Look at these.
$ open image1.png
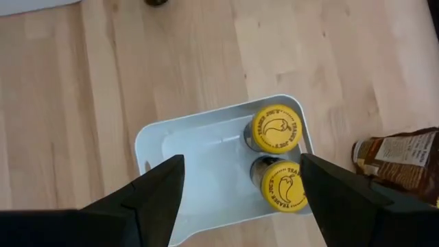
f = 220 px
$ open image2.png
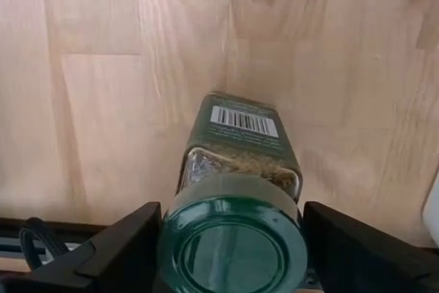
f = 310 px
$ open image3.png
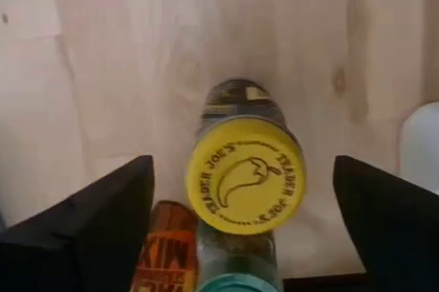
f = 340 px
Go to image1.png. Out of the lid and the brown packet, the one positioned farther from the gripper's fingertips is the brown packet.
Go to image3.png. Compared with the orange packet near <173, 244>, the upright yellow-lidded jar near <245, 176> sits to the right in the photo.
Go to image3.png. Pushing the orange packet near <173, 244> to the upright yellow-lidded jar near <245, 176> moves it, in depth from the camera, closer
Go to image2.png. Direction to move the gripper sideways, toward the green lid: left.
